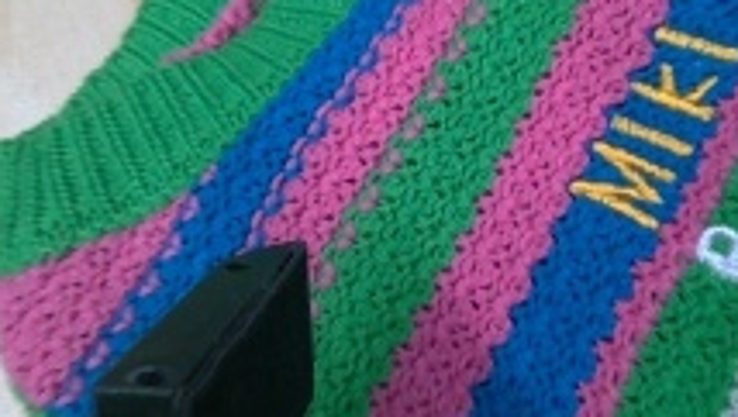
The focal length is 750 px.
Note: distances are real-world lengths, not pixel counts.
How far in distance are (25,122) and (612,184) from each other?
0.119 metres

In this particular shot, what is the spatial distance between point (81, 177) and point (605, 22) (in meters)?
0.090

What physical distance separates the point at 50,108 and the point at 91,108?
0.032 metres

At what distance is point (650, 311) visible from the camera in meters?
0.087

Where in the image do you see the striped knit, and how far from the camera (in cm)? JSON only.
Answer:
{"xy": [487, 249], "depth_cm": 9.6}

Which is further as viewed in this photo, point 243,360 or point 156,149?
point 156,149

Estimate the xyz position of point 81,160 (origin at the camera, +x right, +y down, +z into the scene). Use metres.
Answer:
(-0.048, -0.008, 0.138)

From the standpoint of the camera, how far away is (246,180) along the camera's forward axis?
10.7 centimetres

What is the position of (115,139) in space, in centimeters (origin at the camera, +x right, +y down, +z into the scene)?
(-4.3, -1.2, 13.8)

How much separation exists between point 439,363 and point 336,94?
41 millimetres

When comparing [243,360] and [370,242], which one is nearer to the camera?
[243,360]

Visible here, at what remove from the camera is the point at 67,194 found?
135 millimetres

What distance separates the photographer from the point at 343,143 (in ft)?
0.343

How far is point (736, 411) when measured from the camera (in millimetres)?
81

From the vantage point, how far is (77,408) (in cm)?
10.1

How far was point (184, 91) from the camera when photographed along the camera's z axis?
0.130 m

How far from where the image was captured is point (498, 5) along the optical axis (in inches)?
4.27

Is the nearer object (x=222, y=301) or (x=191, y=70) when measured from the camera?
(x=222, y=301)
